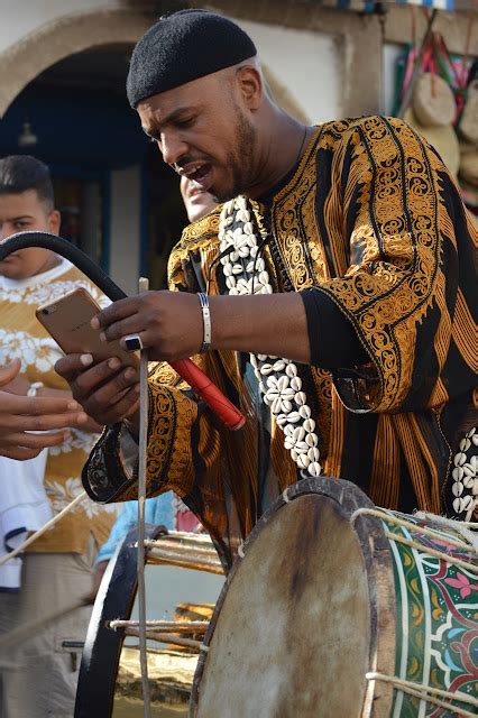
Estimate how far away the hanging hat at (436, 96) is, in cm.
839.1
